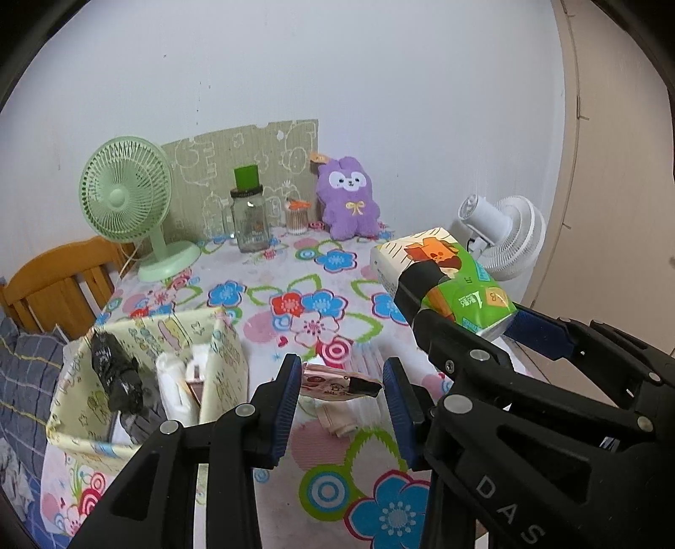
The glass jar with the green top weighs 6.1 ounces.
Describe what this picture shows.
A gripper holds a small packet above a table with a floral cloth, with fans, a plush toy, a glass jar and a fabric-lined bin around it.
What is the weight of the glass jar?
6.1 ounces
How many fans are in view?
Two fans
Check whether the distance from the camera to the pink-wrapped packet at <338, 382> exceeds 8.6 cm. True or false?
true
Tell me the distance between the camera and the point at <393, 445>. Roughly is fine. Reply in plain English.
About 22 cm.
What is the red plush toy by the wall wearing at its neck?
The plush toy is purple, not red, and it has a yellow bow.
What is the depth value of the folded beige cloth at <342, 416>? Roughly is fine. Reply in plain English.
About 23 cm from the camera.
